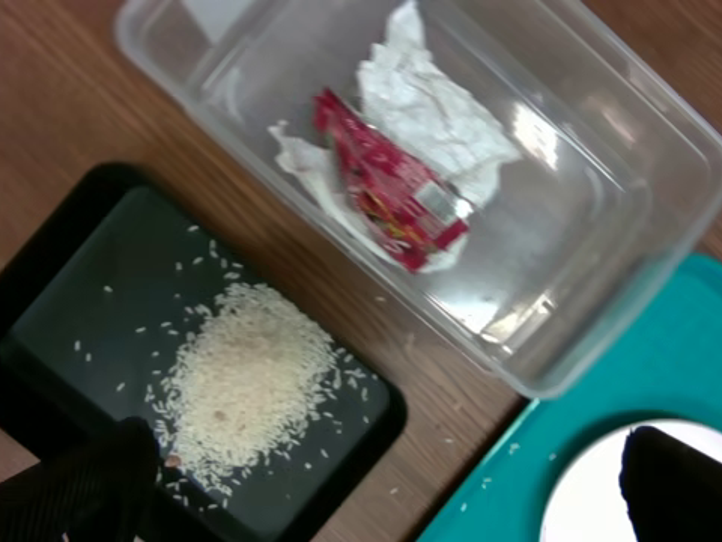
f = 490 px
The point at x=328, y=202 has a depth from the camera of 298 mm.
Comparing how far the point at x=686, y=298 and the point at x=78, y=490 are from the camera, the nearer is the point at x=78, y=490.
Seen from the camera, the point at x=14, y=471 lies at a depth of 367 mm.
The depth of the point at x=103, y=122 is 366 mm.
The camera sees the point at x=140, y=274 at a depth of 365 mm.
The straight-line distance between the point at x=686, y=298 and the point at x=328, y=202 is 287 mm.
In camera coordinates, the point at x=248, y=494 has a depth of 366 mm.
